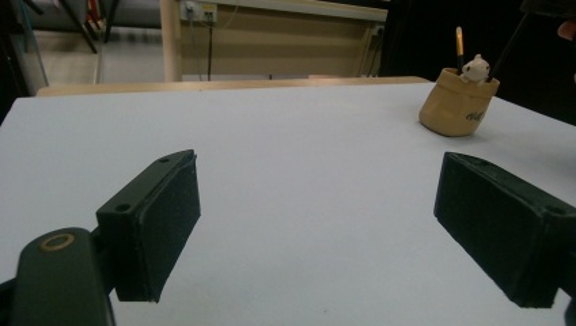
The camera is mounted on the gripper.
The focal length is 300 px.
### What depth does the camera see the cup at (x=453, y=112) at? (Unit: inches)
15.0 inches

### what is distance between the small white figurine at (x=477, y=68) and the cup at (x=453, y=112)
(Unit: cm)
5.8 centimeters

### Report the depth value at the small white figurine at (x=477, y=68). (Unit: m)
0.347 meters

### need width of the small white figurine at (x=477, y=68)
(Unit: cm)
3.0 centimeters

